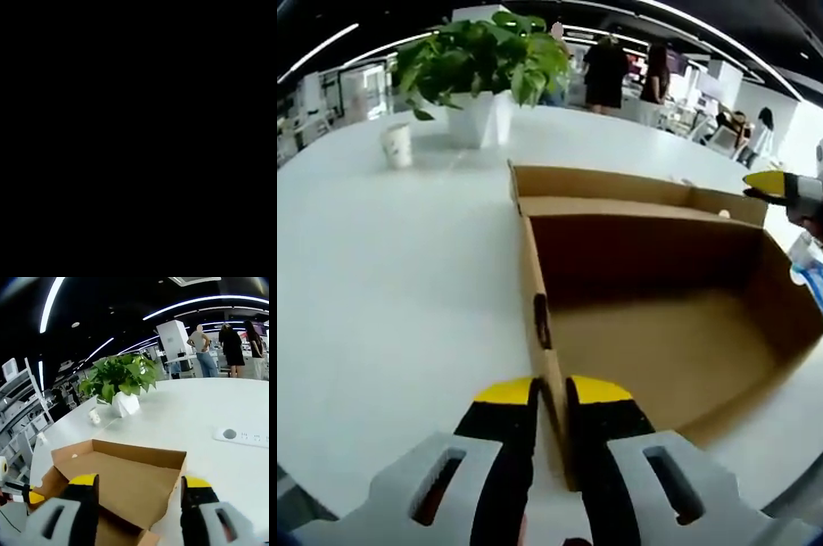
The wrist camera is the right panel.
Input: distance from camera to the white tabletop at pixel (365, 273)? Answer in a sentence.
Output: In this image, the depth of the white tabletop at pixel (365, 273) is roughly 214 millimetres.
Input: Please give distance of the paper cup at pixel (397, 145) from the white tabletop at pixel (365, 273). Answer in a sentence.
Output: From the paper cup at pixel (397, 145) to the white tabletop at pixel (365, 273) it is 283 millimetres.
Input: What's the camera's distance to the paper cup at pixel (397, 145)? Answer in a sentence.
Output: The distance from the camera to the paper cup at pixel (397, 145) is 341 millimetres.
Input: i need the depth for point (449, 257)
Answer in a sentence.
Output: The estimated depth of point (449, 257) from the camera is 242 millimetres.
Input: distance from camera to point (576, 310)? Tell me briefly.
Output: The camera sees point (576, 310) at a depth of 199 millimetres.
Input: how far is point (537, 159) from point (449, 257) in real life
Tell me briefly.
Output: As the crow flies, point (449, 257) to point (537, 159) is 280 millimetres.
